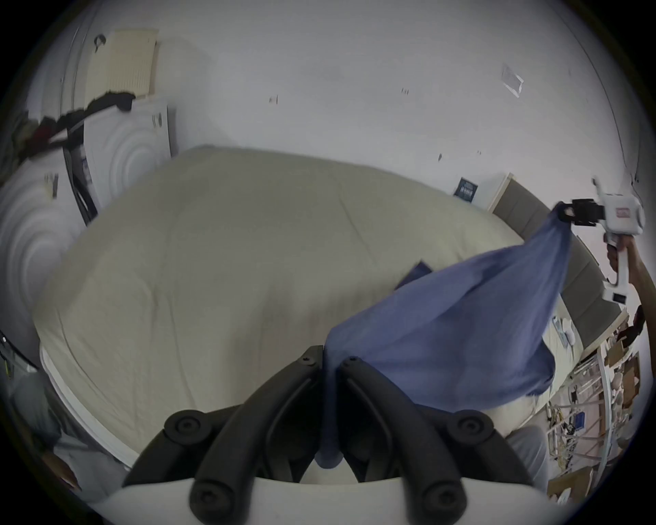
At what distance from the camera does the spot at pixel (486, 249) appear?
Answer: Its depth is about 24.8 inches.
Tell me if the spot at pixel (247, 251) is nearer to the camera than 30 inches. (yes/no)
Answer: yes
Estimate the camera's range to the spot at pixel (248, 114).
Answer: Estimated at 30.2 inches.
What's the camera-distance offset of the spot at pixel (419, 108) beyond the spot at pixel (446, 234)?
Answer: About 4.1 inches.
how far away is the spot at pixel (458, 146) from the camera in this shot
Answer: Estimated at 33.1 inches.
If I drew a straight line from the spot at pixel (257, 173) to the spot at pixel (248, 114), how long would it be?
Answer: About 17.0 inches apart.
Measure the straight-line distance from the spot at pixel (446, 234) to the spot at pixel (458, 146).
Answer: 27.9 inches or so.
